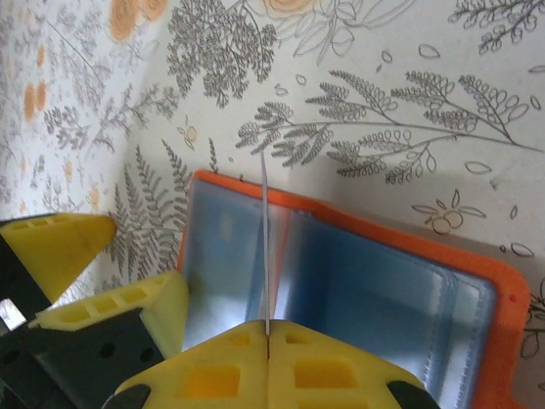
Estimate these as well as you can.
The distance from the camera to the point at (80, 134) is 0.293 meters.
Along the camera's viewing axis, the point at (298, 146) is 0.146 meters out.
In the depth comparison of the point at (189, 86) and the point at (246, 5), the closer one is the point at (246, 5).
